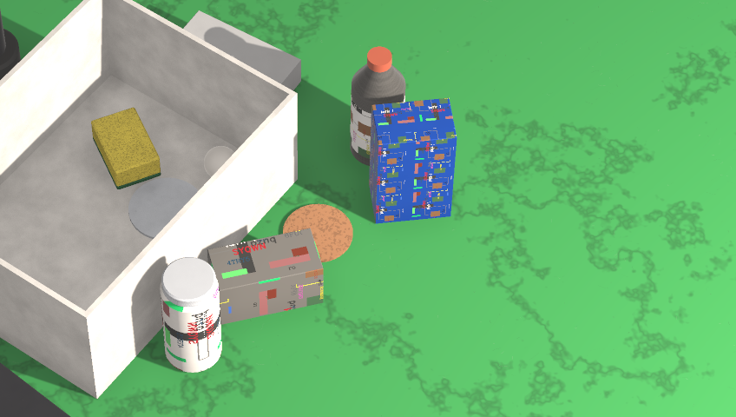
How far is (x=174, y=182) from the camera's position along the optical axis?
303.0cm

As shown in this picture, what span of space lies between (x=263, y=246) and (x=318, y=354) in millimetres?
144

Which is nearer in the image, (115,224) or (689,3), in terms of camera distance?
(115,224)

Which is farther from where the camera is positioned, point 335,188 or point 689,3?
point 689,3

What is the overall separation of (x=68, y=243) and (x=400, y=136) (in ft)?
1.429

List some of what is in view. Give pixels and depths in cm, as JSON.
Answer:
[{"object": "coaster", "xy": [158, 204], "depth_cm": 300.9}]

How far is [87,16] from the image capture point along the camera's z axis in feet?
9.860

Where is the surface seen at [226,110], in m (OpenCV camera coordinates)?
(-0.177, -0.122, 3.024)

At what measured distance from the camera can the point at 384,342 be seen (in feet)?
9.522

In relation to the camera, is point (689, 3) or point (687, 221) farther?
point (689, 3)

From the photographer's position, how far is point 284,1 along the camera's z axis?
3222mm

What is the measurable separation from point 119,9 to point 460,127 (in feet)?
1.504

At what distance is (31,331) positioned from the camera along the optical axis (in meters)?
2.828

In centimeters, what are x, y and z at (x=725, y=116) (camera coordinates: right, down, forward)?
(45.9, -11.8, 311.9)

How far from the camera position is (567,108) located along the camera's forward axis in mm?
3123

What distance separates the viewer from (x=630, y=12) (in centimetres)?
322.2

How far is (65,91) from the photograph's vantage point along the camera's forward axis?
3.053 m

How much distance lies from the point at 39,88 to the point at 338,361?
0.507 metres
